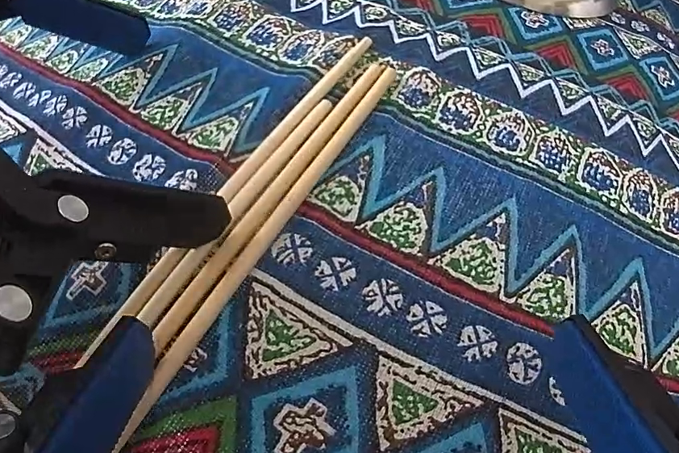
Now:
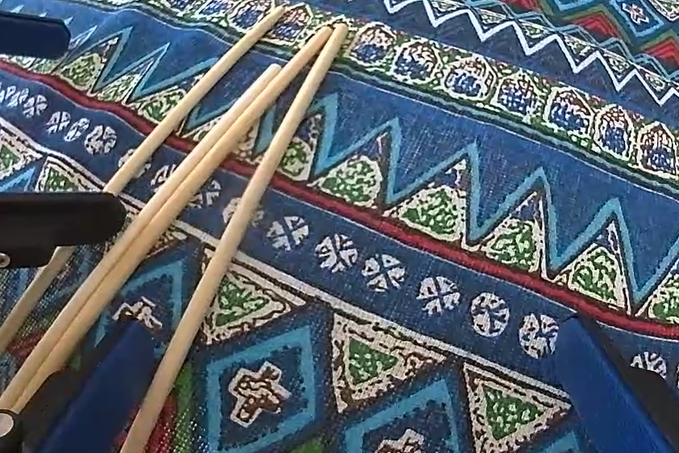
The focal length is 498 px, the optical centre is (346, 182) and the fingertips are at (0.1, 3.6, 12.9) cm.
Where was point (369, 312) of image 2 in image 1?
[413, 356]
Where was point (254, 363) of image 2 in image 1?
[300, 400]
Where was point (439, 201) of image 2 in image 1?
[480, 252]
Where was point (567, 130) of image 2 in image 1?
[598, 190]
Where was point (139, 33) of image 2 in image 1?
[184, 51]
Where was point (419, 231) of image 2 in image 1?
[461, 280]
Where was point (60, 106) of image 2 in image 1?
[101, 119]
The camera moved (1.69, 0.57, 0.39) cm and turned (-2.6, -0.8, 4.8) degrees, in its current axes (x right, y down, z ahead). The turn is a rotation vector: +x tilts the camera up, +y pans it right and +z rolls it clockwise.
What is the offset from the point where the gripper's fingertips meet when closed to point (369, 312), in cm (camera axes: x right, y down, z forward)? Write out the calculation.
Match in image 1: (413, 356)
Lens distortion: small
Without the rotation = (413, 356) rotated by (2.6, 0.8, -4.8) degrees = (432, 325)
Parallax in x = 432 - 369 = 63 px
Pixels from centre = 432 - 346 = 86 px
Depth = (focal length · move right - pixels from centre · move ahead) / parallax = (498 · 1.69 - 86 · 0.39) / 63 = (841.62 - 33.54) / 63 = 808.08 / 63 = 12.8 cm
Right of the camera = (x - centre x) · depth / focal length = (369 - 346) · 12.8 / 498 = 0.6 cm
Down from the camera = (y - centre y) · depth / focal length = (312 - 182) · 12.8 / 498 = 3.3 cm
From the fingertips = (right, down, depth) - fingertips = (0.6, 3.3, 12.8) - (0.1, 3.6, 12.9) = (0.5, -0.3, -0.1) cm
If I closed now, would that point be between the fingertips? yes
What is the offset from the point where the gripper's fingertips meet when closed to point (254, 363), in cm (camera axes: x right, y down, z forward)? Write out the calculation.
Match in image 1: (300, 400)
Lens distortion: large, but it has little effect on this depth
Without the rotation = (300, 400) rotated by (2.6, 0.8, -4.8) degrees = (325, 376)
Parallax in x = 325 - 254 = 71 px
Pixels from centre = 325 - 346 = -21 px
Depth = (focal length · move right - pixels from centre · move ahead) / parallax = (498 · 1.69 - (-21) · 0.39) / 71 = (841.62 - (-8.19)) / 71 = 849.81 / 71 = 12.0 cm
Right of the camera ≈ -2.4 cm
Down from the camera ≈ 4.6 cm
From the fingertips = (right, down, depth) - fingertips = (-2.4, 4.6, 12.0) - (0.1, 3.6, 12.9) = (-2.5, 1.0, -0.9) cm
If I closed now, would that point be between the fingertips? maybe
